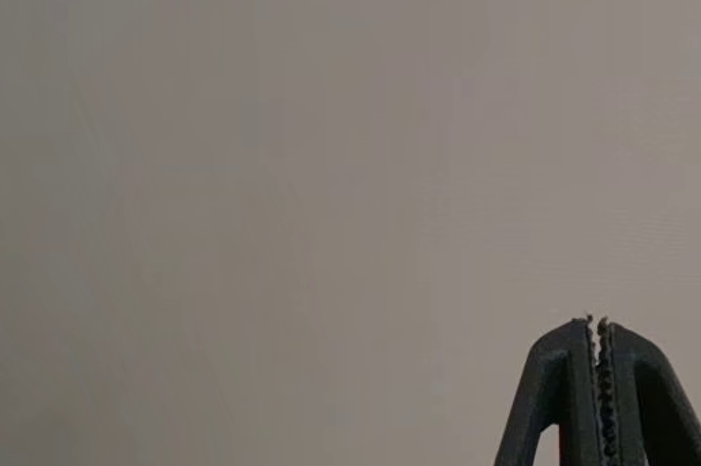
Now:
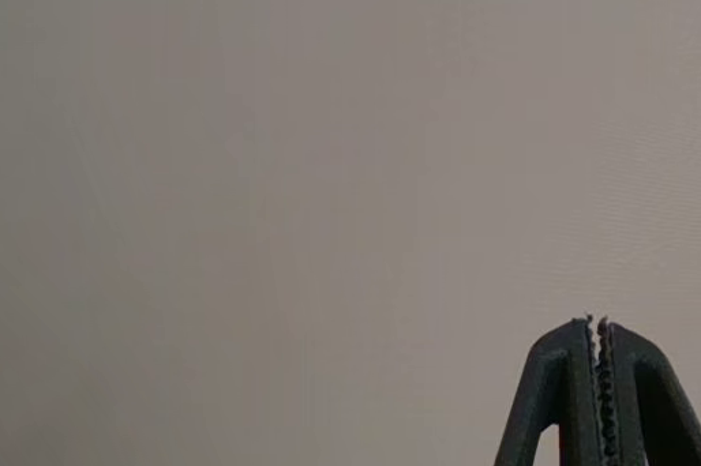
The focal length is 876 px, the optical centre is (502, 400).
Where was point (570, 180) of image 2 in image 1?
[571, 178]
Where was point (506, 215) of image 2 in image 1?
[508, 213]
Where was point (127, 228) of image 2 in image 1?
[131, 224]
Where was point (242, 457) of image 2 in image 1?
[244, 452]
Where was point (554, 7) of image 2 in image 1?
[555, 6]
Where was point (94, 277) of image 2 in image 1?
[99, 273]
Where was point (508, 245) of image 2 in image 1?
[509, 243]
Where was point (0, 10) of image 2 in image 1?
[6, 7]
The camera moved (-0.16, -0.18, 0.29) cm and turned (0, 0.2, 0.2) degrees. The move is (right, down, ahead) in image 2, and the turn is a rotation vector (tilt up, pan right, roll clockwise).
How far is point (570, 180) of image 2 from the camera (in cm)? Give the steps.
Same point in image 1: (571, 178)
Lens distortion: small
Without the rotation = (571, 178) rotated by (0, -0.2, -0.2) degrees = (567, 178)
Disparity in x = 567 - 570 = -3 px, too small to triangulate
Estimated depth ≈ 48.9 cm
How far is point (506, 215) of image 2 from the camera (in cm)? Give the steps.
Same point in image 1: (508, 213)
Lens distortion: small
Without the rotation = (508, 213) rotated by (0, -0.2, -0.2) degrees = (504, 213)
Disparity in x = 504 - 506 = -2 px, too small to triangulate
Estimated depth ≈ 50.3 cm
